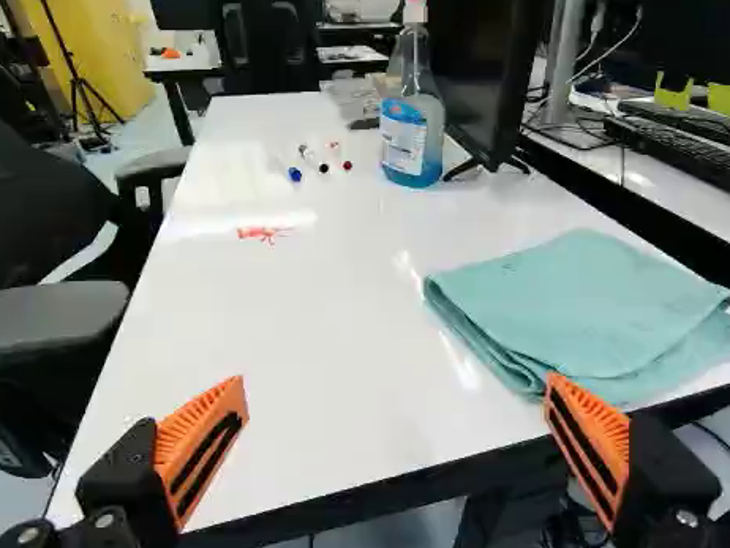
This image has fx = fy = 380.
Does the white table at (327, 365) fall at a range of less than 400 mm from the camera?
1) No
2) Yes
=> 2)
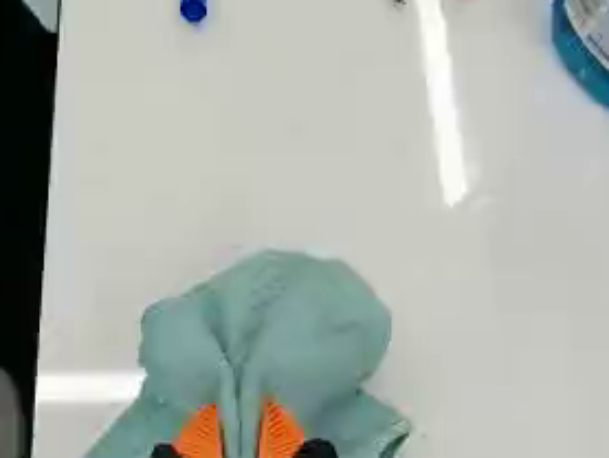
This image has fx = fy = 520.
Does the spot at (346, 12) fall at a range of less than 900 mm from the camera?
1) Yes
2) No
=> 1)
